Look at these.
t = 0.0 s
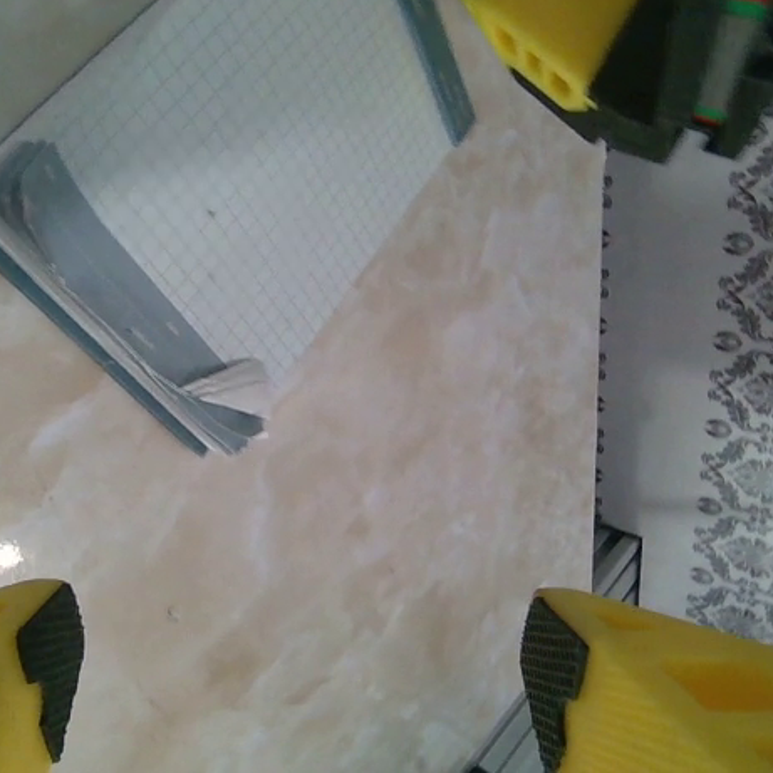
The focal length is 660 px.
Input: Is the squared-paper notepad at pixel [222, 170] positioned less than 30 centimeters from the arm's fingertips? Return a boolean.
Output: true
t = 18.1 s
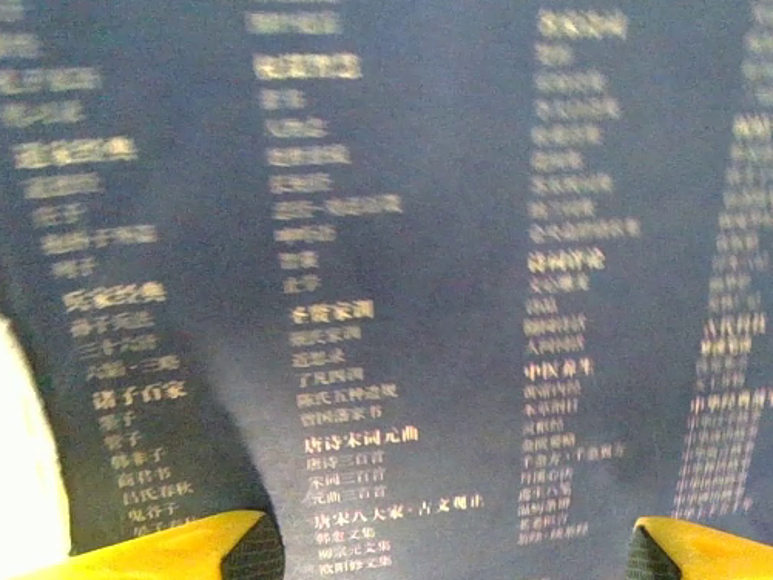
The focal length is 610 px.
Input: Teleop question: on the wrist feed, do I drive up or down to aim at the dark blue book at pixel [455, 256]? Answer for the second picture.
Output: up
